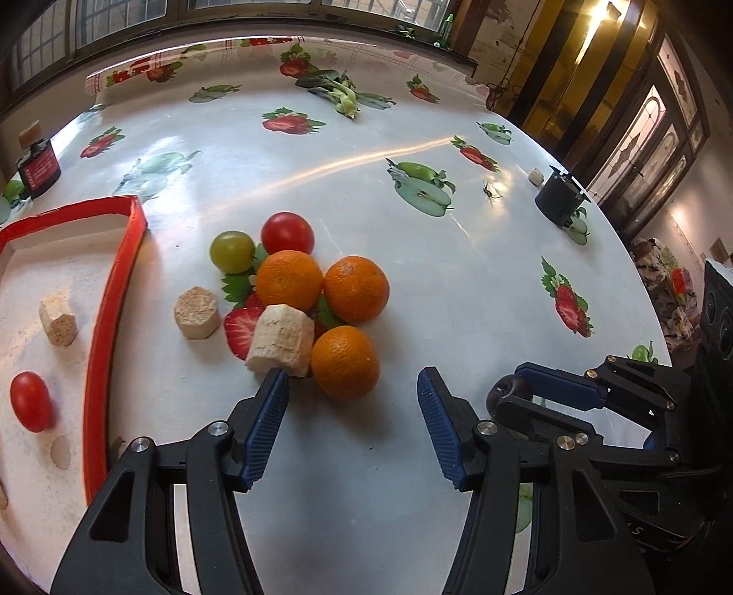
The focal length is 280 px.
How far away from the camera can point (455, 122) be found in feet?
1.39

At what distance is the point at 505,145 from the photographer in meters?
0.42

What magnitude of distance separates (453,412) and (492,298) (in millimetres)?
143

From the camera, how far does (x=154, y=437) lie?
0.339 feet

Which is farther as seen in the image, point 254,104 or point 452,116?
point 452,116

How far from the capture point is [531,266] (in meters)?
0.24

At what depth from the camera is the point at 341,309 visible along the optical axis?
0.480ft

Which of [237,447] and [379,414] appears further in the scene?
[379,414]

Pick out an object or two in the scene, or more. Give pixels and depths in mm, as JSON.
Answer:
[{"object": "pale block", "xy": [282, 339], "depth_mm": 122}, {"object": "green tomato", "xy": [232, 251], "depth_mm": 149}]

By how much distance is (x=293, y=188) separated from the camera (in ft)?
0.71

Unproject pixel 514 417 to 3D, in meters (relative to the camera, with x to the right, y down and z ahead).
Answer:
(0.078, 0.056, 0.111)

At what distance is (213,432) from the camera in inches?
2.86

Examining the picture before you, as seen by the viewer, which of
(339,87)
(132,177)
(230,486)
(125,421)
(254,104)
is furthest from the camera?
(339,87)

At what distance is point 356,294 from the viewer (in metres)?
0.14

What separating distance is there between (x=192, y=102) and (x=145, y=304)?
1.170 feet

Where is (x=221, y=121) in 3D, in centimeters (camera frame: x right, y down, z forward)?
(-16.0, -21.8, 26.6)

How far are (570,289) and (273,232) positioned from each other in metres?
0.29

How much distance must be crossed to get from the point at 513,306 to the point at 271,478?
0.681 ft
